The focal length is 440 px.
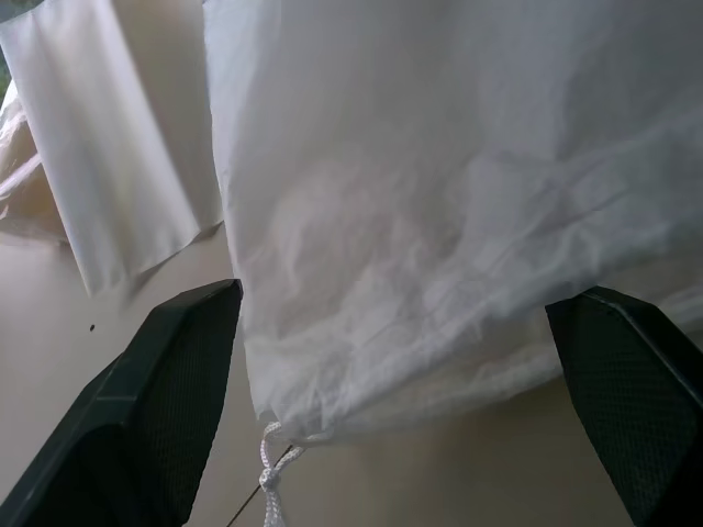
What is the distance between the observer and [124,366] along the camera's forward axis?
6.3 centimetres

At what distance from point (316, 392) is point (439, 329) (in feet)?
0.106

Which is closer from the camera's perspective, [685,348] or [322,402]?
[685,348]

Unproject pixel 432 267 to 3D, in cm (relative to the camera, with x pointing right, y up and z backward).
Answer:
(1.8, -0.1, -9.8)

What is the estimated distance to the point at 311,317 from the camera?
12.0cm

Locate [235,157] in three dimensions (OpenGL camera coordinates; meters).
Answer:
(-0.037, 0.033, -0.136)

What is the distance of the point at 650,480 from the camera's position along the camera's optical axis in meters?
0.064

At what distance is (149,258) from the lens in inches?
9.95

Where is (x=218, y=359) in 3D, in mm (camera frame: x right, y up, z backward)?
(-27, -19, -85)

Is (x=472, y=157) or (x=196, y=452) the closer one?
(x=196, y=452)

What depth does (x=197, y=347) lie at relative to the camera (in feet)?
0.245

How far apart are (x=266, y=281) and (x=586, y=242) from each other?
0.087 metres

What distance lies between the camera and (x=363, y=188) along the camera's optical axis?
121 mm

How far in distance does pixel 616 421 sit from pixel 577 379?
0.033ft

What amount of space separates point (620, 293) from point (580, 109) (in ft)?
0.127

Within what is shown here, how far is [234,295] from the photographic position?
0.305ft

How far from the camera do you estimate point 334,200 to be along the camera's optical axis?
12.5cm

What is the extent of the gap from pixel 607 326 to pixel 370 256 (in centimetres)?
5.8

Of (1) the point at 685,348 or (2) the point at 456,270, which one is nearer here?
(1) the point at 685,348

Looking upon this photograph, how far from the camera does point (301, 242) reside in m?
0.129

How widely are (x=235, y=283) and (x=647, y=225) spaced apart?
8.1cm
